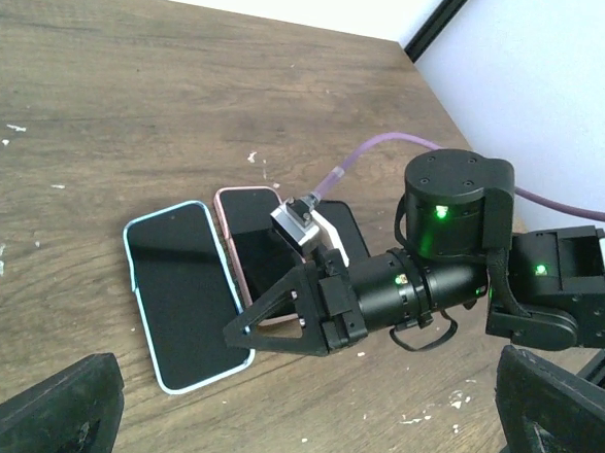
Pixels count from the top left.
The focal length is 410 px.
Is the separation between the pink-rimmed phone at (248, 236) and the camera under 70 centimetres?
yes
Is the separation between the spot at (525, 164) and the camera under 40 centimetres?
no
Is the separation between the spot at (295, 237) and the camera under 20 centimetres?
no
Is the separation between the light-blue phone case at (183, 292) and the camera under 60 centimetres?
yes
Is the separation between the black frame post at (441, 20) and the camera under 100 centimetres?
yes
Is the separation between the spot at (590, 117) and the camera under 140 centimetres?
yes
